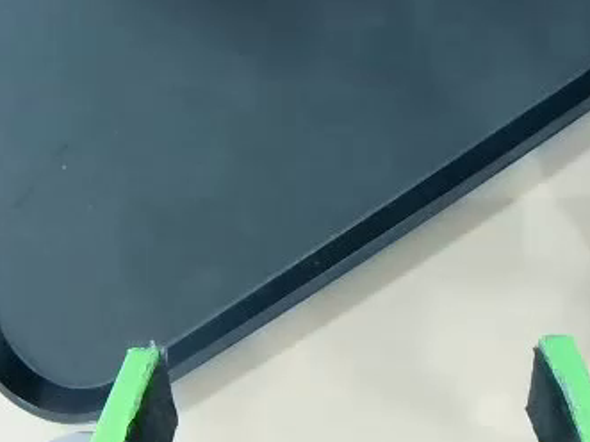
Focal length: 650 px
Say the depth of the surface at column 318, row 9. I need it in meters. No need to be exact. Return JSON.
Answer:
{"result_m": 0.26}
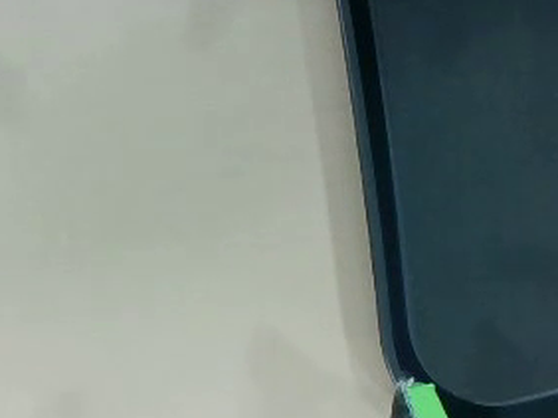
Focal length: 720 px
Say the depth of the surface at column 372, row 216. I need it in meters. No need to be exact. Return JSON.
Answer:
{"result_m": 0.28}
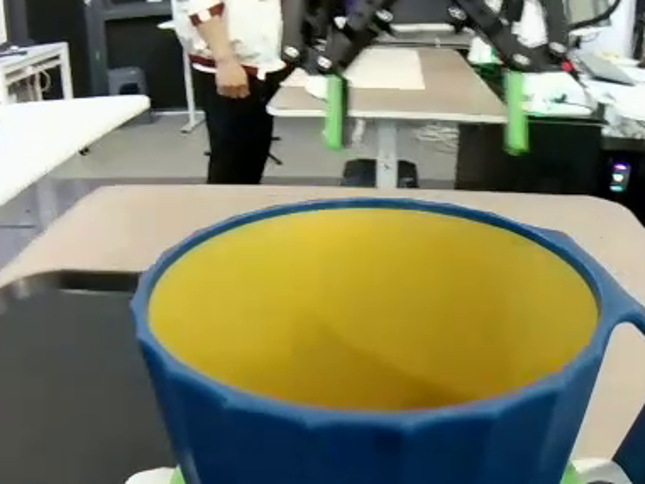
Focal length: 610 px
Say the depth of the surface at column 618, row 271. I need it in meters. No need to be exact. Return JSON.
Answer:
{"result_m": 0.48}
